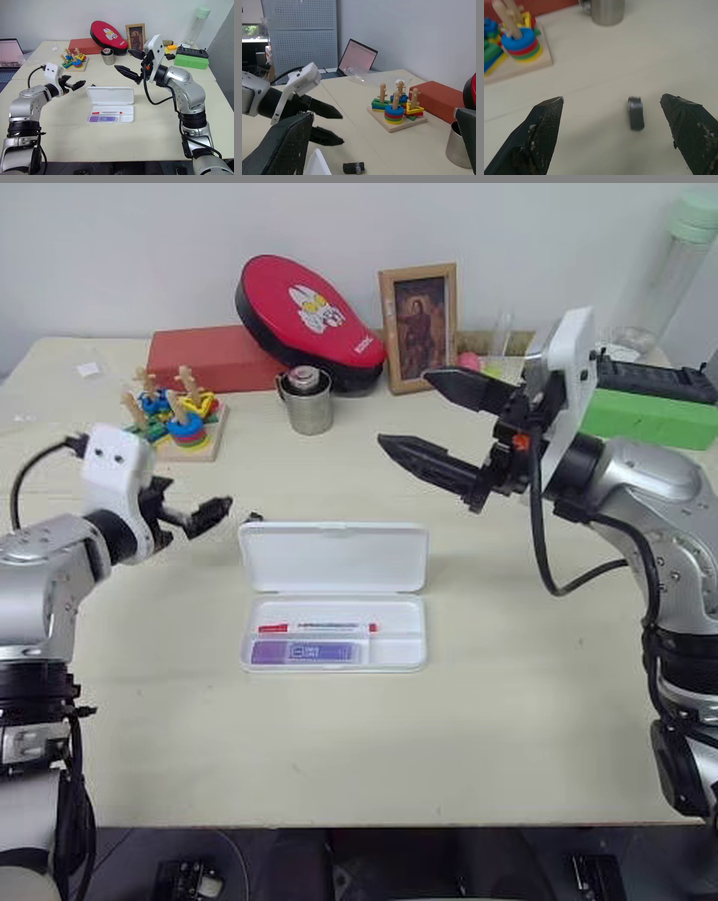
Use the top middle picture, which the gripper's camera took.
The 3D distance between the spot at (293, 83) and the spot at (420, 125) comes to 37 centimetres.
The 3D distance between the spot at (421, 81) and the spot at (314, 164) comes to 66 centimetres.
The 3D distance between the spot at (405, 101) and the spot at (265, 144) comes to 55 centimetres.
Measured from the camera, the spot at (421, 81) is 85 centimetres away.
